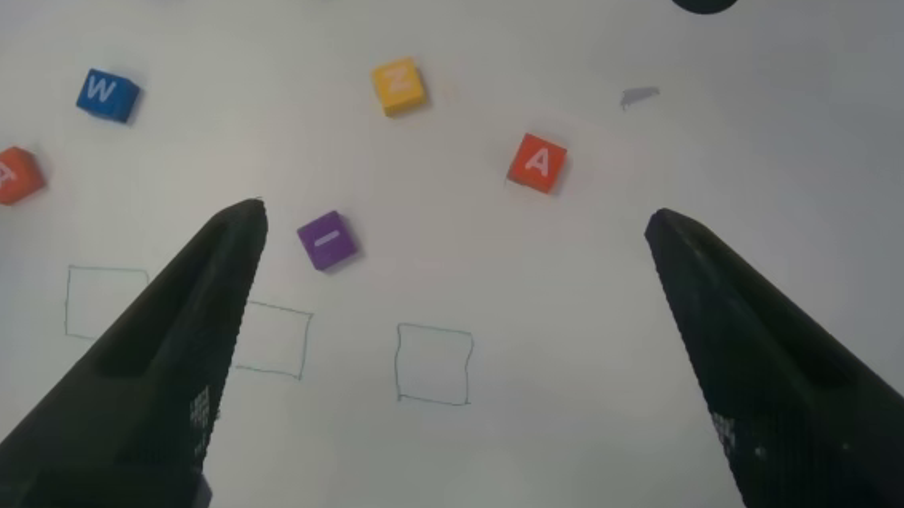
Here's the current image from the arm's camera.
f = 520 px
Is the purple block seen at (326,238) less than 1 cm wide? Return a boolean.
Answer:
false
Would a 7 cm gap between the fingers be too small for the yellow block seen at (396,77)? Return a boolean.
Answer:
false
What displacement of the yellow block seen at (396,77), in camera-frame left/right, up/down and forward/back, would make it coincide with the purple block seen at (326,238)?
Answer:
left 4.6 cm, down 11.0 cm and back 1.2 cm
